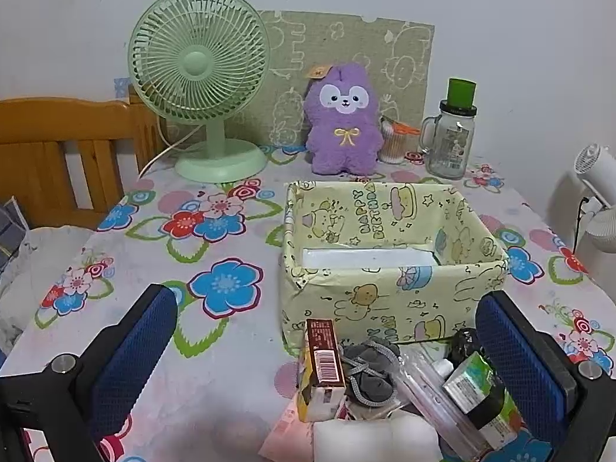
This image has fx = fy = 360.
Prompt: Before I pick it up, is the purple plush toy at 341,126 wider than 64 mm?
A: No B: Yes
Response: B

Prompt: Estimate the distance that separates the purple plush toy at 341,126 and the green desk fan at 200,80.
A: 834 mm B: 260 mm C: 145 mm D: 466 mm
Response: B

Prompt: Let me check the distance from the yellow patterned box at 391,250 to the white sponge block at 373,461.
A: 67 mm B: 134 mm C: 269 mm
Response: C

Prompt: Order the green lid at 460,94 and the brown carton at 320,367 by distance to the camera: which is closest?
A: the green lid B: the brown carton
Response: B

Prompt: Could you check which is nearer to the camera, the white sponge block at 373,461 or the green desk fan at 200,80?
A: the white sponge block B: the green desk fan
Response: A

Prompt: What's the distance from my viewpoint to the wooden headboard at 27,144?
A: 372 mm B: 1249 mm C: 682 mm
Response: C

